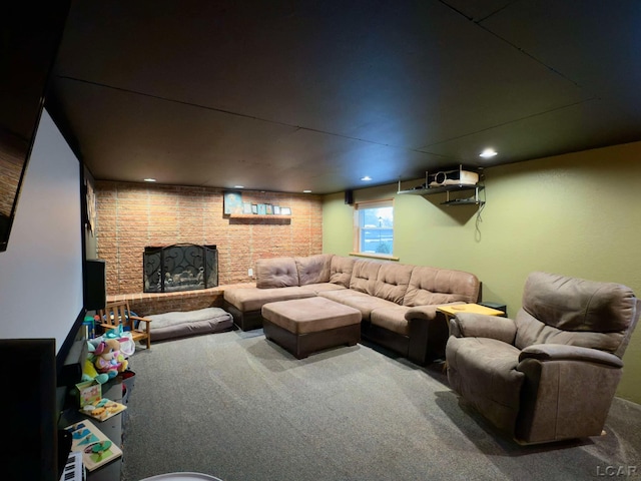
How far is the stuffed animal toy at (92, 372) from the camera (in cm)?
216.2
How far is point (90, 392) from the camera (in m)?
1.86
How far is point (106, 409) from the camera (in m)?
1.80
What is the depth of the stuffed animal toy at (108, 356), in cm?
232.6
